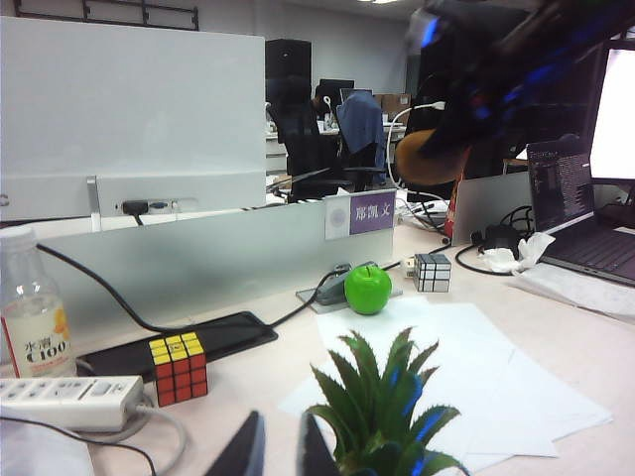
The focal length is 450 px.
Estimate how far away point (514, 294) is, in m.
0.849
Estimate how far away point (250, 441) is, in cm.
8.4
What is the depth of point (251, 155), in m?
0.886
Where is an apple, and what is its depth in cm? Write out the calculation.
Pixel: (367, 283)
Opposite edges: (368, 266), (368, 314)
Apparent size = 314 − 266 = 48 px
Actual size ≈ 8.1 cm
Distance = focal length × actual size / apparent size = 450 × 8.1 / 48 = 75.9 cm
